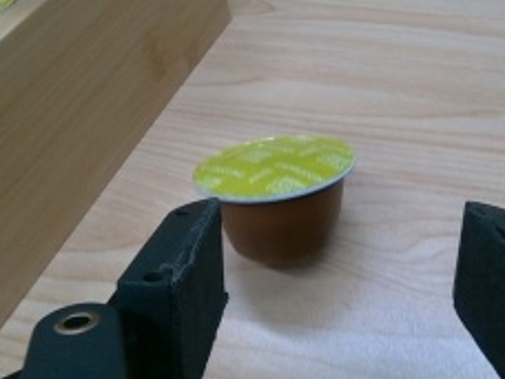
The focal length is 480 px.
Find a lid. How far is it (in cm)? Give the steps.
Pixel: (273, 169)
Opposite edges: (193, 179), (354, 159)
Size in pixels = sqrt((354 - 193)**2 + (179 - 159)**2) = 162 px
True size ~ 5.1 cm
Depth = focal length * true size / size in pixels = 480 * 5.1 / 162 = 15.1 cm
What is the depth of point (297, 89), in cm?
23.3
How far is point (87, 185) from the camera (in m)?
0.20
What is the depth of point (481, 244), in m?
0.08
